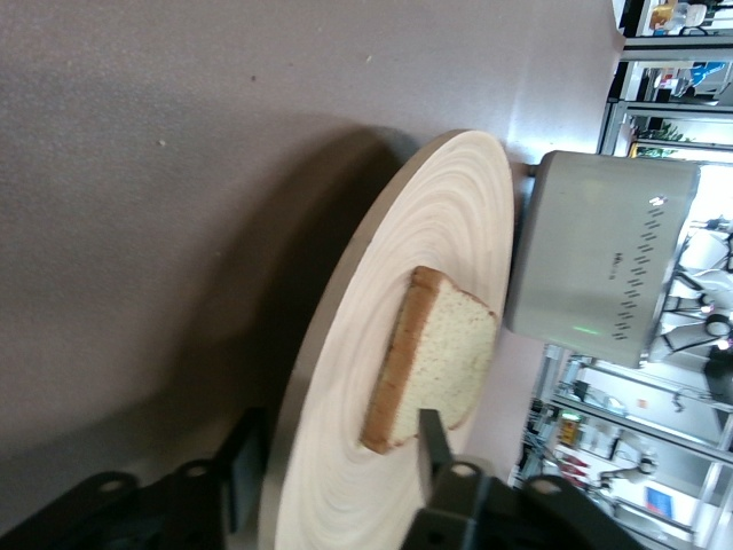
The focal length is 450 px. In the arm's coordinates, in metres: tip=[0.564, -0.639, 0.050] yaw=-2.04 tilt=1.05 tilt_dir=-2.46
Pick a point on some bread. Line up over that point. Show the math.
Bread: pixel (441, 356)
Where the gripper would land: (241, 398)
Gap right in the image ~ 0.123 m
Gap up in the image ~ -0.040 m, ignoring height (the point only appears above the landing spot because of the viewpoint)
Image right, in the arm's axes = (cos(yaw), sin(yaw)) = (cos(-2.04), sin(-2.04)) = (-0.452, -0.892)
Image up, in the arm's axes = (-sin(yaw), cos(yaw)) = (0.892, -0.452)
Move = gap right * image right + gap up * image up = 0.123 * (-0.452, -0.892) + (-0.040) * (0.892, -0.452) = (-0.091, -0.092) m
Target = tip + move = (0.564, -0.639) + (-0.091, -0.092) = (0.473, -0.731) m
Distance to move = sqrt((-0.091)**2 + (-0.092)**2) = 0.129 m
Lined up before the move (within 0.02 m)? 0.129 >= 0.02, so no
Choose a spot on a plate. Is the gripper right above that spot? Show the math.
Plate: pixel (458, 219)
Where the gripper would land: (241, 398)
Gap right in the image ~ 0.165 m
Gap up in the image ~ 0.038 m
Image right, in the arm's axes = (cos(yaw), sin(yaw)) = (cos(-2.04), sin(-2.04)) = (-0.452, -0.892)
Image up, in the arm's axes = (-sin(yaw), cos(yaw)) = (0.892, -0.452)
Move = gap right * image right + gap up * image up = 0.165 * (-0.452, -0.892) + 0.038 * (0.892, -0.452) = (-0.041, -0.164) m
Target = tip + move = (0.564, -0.639) + (-0.041, -0.164) = (0.523, -0.803) m
Distance to move = sqrt((-0.041)**2 + (-0.164)**2) = 0.169 m
Lined up (within 0.02 m)? 0.169 >= 0.02, so no
